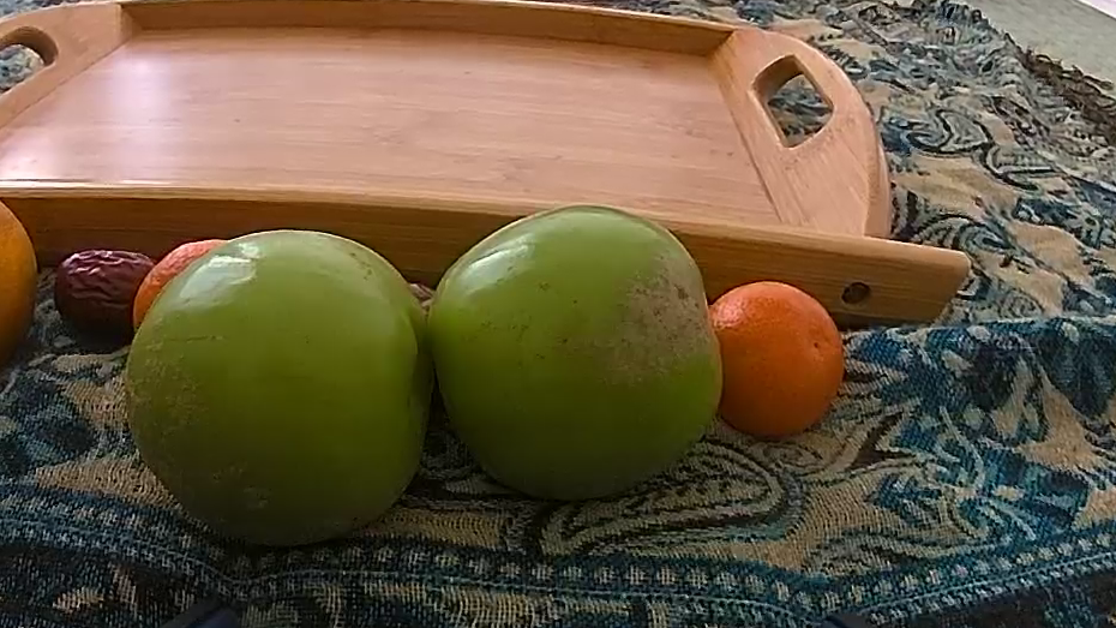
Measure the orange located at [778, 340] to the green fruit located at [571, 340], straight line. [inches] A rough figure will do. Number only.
2
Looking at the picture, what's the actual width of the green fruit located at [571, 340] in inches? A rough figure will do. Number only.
2
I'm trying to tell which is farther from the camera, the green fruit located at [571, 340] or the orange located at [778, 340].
orange
